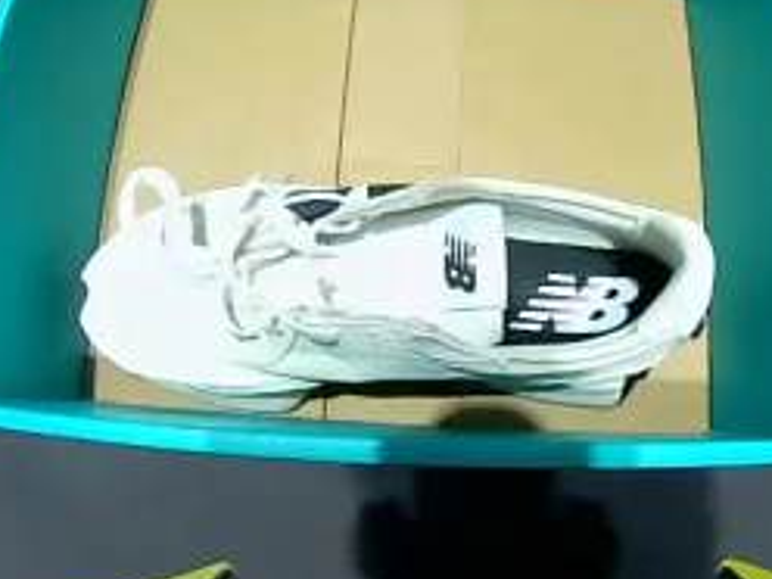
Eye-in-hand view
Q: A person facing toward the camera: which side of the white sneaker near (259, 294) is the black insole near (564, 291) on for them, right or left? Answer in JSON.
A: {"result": "left"}
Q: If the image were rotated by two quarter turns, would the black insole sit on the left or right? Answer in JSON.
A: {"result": "left"}
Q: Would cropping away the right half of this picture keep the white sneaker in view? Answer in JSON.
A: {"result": "yes"}
